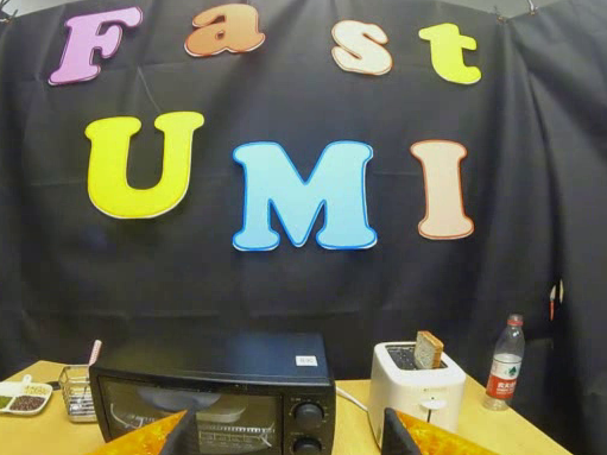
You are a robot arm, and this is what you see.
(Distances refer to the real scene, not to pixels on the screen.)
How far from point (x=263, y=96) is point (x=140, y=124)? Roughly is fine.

Between point (x=140, y=124) and point (x=263, y=96), the distance is 0.34 meters.

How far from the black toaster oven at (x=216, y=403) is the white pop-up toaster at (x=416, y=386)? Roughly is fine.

Between the white pop-up toaster at (x=416, y=386) and the black toaster oven at (x=216, y=403), the distance is 0.28 meters.

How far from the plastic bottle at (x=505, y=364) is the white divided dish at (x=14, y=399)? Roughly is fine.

Between the white divided dish at (x=14, y=399) and the plastic bottle at (x=505, y=364), the distance is 0.99 meters.

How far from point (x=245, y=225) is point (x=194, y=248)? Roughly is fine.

Between point (x=194, y=248) and point (x=245, y=225), the distance is 0.14 meters.

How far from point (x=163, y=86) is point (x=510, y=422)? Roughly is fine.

Between point (x=510, y=422) and point (x=163, y=86), the distance is 1.24 meters.

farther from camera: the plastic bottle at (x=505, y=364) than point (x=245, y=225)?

No.

